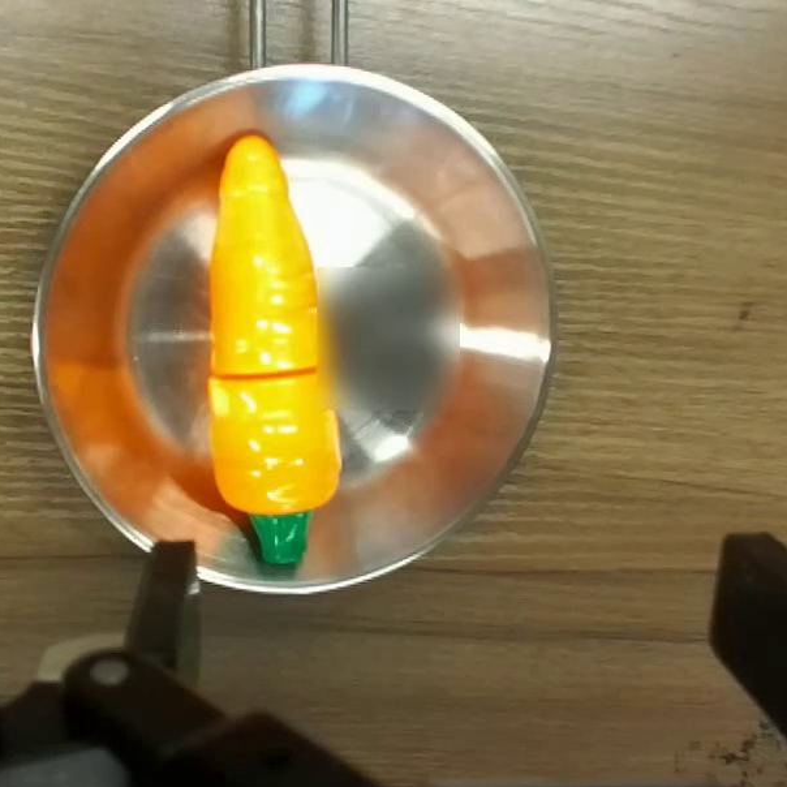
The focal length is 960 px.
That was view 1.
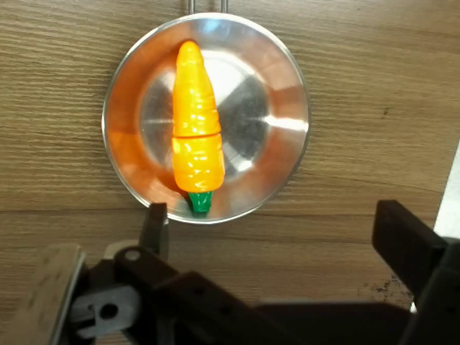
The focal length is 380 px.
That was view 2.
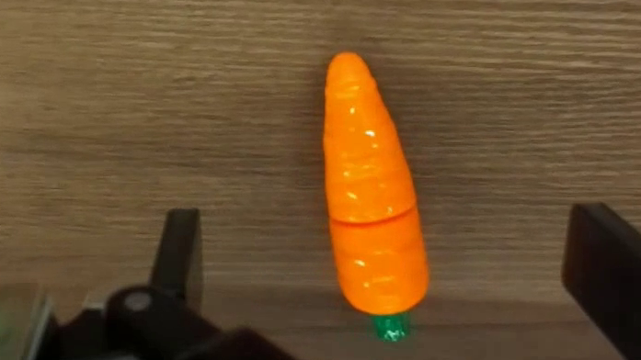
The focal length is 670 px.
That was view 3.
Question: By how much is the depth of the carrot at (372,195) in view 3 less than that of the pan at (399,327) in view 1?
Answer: 3.9 cm

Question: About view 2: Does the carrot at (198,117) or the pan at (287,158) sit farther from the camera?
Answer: the pan

